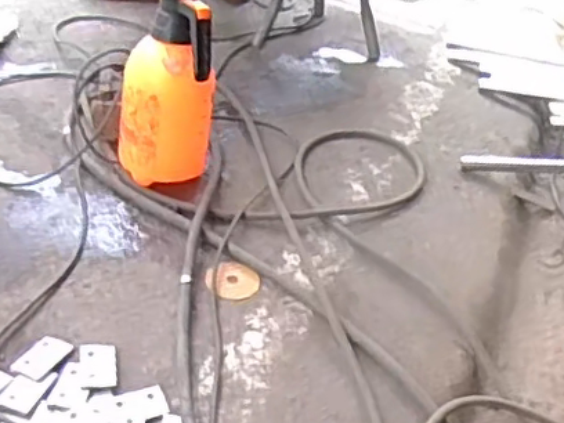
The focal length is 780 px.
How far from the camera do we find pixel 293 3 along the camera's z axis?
1.893 metres

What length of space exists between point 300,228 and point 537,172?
58.7 centimetres

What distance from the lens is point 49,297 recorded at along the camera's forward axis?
101.9 centimetres

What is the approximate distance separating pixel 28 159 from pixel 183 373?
20.00 inches

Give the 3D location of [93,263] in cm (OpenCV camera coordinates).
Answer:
(-26.2, 7.2, 108.0)

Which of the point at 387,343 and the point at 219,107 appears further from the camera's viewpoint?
the point at 219,107

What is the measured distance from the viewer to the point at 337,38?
1.821m

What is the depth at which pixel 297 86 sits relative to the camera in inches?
62.00

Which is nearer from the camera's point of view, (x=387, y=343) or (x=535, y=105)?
(x=387, y=343)

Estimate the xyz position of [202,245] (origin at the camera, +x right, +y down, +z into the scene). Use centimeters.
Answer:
(-11.5, 4.9, 112.4)

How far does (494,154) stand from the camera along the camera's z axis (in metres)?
1.497

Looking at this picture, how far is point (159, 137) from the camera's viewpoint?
3.808ft

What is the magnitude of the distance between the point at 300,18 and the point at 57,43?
0.586m

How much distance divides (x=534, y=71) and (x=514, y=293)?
2.261ft

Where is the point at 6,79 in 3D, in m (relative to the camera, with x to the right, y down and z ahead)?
(-0.513, -0.245, 1.459)

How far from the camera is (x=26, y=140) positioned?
1.292 metres

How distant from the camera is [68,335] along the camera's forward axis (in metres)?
0.963

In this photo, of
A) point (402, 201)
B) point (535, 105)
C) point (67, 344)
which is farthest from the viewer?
point (535, 105)

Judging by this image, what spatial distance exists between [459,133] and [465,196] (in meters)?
0.206

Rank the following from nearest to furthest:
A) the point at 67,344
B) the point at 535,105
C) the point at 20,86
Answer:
1. the point at 67,344
2. the point at 20,86
3. the point at 535,105

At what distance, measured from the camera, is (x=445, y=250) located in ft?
3.976

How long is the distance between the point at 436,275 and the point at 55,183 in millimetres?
600
